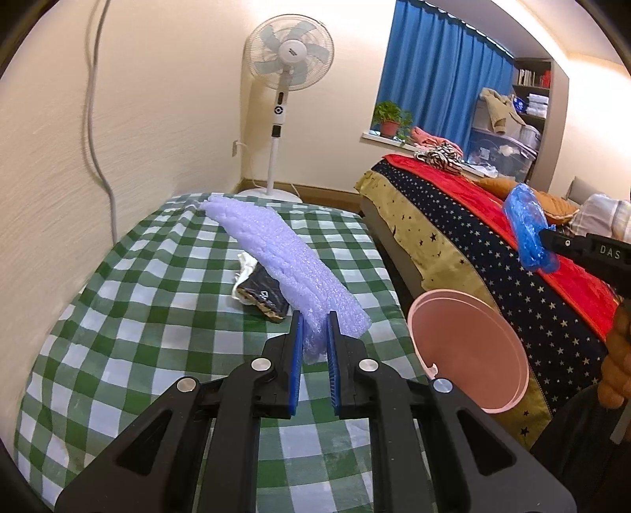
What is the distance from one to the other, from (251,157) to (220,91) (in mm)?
740

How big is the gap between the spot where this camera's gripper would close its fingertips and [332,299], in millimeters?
16

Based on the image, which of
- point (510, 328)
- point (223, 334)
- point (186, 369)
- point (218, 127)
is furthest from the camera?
point (218, 127)

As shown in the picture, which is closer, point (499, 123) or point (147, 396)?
point (147, 396)

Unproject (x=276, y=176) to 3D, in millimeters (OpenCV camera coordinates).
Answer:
(-260, -534, 1533)

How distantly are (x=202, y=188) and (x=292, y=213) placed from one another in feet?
1.550

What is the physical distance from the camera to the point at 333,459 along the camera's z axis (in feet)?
0.506

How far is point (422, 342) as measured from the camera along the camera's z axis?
0.445m

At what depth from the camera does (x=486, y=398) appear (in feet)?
1.029

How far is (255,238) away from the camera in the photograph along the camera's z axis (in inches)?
5.99

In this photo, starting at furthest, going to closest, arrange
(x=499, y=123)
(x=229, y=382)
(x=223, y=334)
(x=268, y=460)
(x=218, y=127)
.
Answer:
(x=499, y=123)
(x=218, y=127)
(x=223, y=334)
(x=268, y=460)
(x=229, y=382)

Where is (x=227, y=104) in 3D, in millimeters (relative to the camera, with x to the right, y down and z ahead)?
(-380, -663, 853)

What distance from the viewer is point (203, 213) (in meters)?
0.479

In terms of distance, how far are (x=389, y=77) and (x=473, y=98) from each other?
962 millimetres

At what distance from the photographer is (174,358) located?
0.675 feet

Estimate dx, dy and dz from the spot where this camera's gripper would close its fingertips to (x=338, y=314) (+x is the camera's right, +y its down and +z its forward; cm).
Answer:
(1.3, -0.3, 0.1)

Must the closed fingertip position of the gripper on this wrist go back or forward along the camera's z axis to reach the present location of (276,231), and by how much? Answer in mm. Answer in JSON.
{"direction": "forward", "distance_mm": 36}

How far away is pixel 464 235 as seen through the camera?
0.496 metres

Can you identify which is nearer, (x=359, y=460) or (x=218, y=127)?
(x=359, y=460)

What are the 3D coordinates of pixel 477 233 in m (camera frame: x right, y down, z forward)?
(0.362, -0.054, 0.456)

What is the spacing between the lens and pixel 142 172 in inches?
14.71

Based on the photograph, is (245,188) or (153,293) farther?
(245,188)

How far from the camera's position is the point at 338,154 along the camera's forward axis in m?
1.503

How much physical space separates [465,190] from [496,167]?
180.0cm

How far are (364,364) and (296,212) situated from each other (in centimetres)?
48.7

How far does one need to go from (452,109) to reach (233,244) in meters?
2.547

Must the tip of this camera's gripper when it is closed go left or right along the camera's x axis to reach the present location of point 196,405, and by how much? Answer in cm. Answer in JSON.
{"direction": "left", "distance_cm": 3.4}
